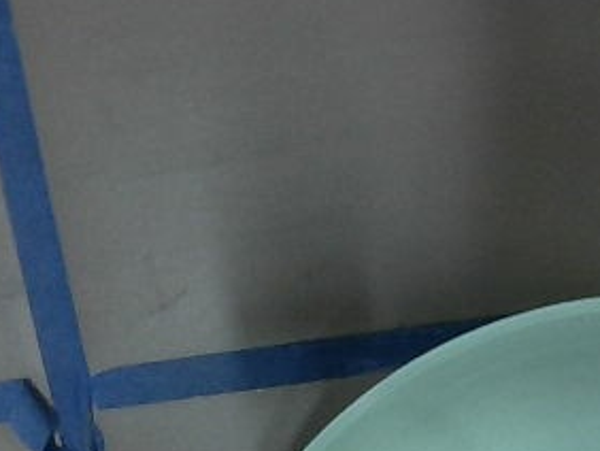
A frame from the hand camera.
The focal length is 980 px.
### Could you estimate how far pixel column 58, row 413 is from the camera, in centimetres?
22.4 centimetres

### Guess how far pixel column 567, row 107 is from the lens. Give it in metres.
0.208 metres

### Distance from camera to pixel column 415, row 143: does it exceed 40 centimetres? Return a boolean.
false

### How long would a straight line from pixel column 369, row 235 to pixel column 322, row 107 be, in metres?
0.029 metres

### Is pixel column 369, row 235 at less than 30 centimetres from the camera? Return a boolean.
true

